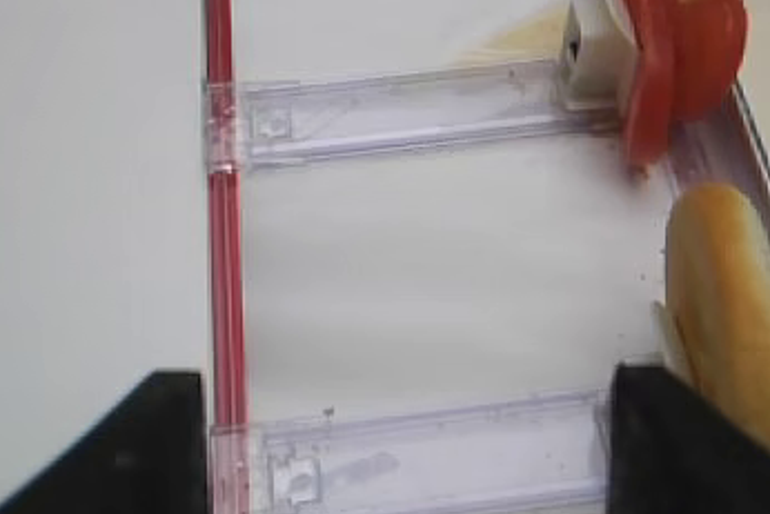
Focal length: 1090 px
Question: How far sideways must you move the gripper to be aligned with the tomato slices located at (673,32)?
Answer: right 9.2 cm

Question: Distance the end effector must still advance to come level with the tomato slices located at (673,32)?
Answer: 25.8 cm

